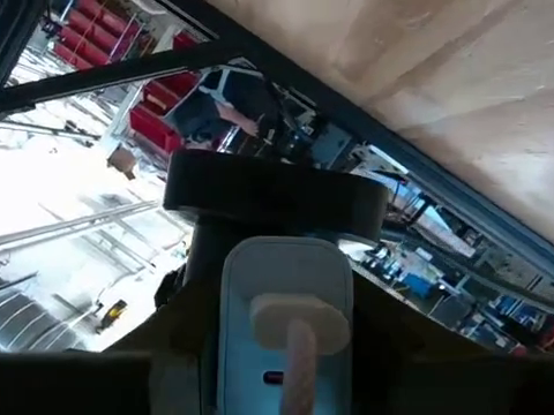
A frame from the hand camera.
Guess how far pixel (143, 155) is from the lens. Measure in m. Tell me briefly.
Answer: Pixel (143, 155) lies at roughly 3.99 m from the camera.
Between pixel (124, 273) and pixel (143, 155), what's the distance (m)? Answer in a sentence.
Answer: The direct distance between pixel (124, 273) and pixel (143, 155) works out to 1.32 m.
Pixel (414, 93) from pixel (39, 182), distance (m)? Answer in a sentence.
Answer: Pixel (39, 182) lies at a distance from pixel (414, 93) of about 4.17 m.
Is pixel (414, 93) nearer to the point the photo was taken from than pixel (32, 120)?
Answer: yes
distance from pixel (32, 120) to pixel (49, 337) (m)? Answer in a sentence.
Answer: The actual distance between pixel (32, 120) and pixel (49, 337) is close to 2.42 m.
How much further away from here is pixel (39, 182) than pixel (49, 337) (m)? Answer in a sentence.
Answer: Behind pixel (49, 337), at a greater camera distance, sits pixel (39, 182), by 1.22 m.
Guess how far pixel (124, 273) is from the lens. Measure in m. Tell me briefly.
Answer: The scene depth at pixel (124, 273) is 3.92 m.
